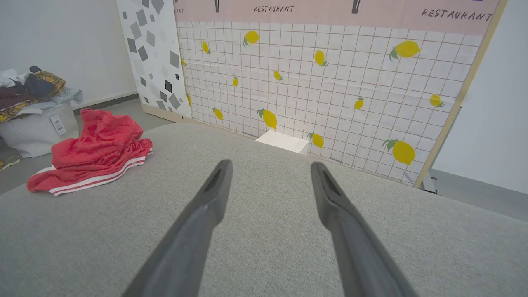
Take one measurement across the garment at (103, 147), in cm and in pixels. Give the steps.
Physical span ≈ 15.8 cm
Opposite edges: (66, 193), (129, 117)
Span in pixels = sqrt((129 - 66)^2 + (193 - 117)^2) = 99 px
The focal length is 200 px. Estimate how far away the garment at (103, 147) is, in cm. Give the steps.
Depth = focal length * physical span / span in pixels = 200 * 15.8 / 99 = 31.9 cm
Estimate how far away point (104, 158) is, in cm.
33.3
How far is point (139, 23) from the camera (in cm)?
119.6
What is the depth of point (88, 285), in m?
0.205
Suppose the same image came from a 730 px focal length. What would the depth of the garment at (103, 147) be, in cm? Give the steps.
Depth = focal length * physical span / span in pixels = 730 * 15.8 / 99 = 116.5 cm
